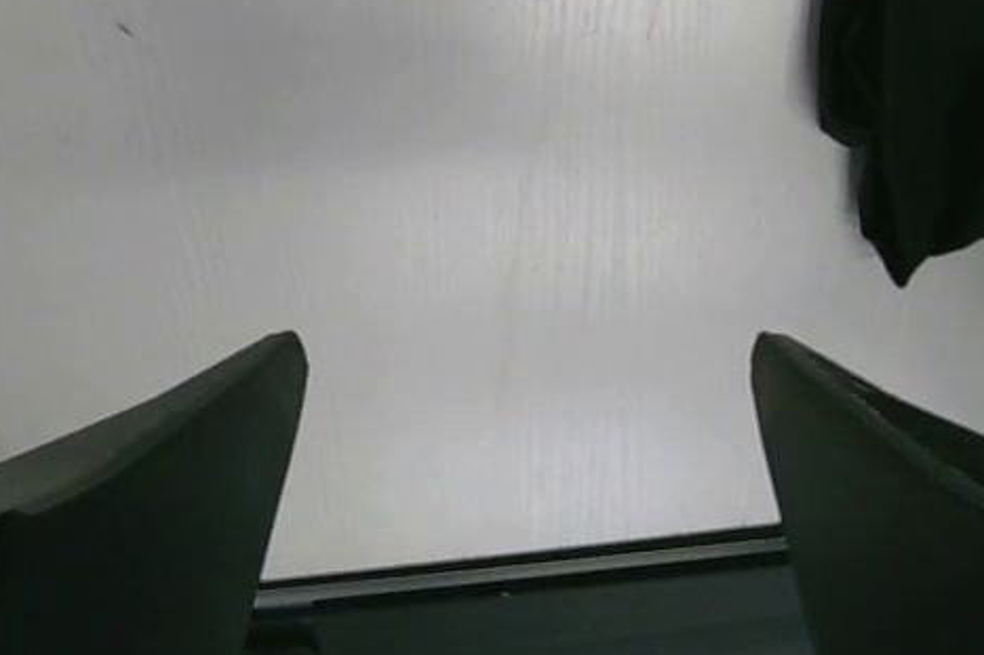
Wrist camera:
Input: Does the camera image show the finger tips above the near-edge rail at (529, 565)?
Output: Yep
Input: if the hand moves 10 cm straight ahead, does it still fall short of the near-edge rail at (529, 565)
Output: Nope
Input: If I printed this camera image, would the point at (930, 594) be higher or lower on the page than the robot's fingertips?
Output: Lower
